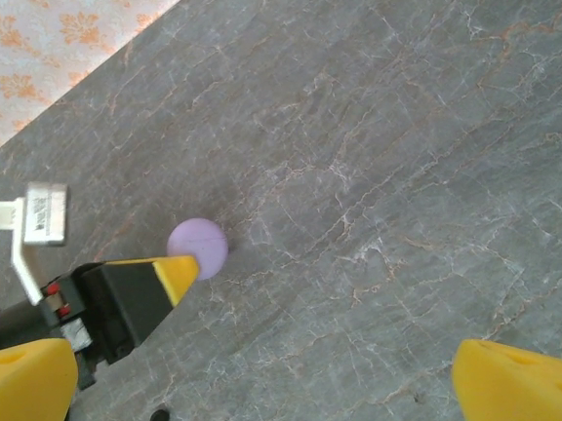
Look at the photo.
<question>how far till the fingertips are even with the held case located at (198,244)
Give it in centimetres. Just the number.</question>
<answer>18.8</answer>
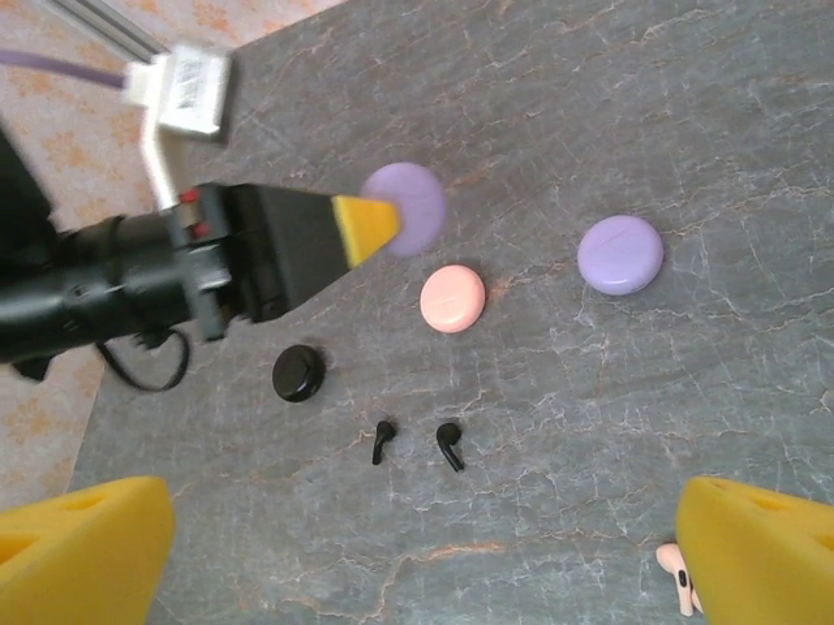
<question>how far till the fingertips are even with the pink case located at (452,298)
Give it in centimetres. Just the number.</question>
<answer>25.7</answer>
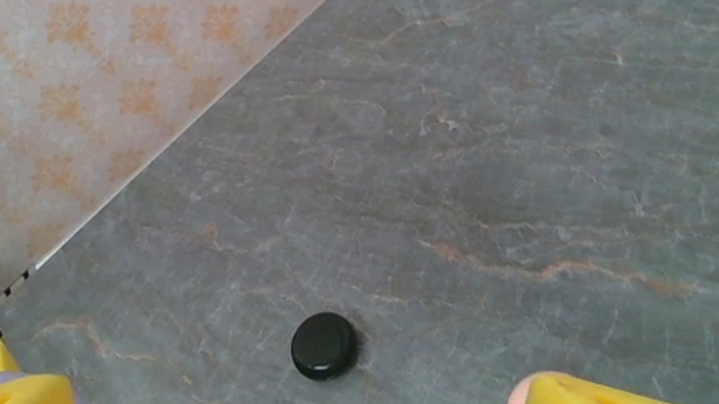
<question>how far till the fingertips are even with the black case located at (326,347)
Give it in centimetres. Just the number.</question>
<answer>25.0</answer>
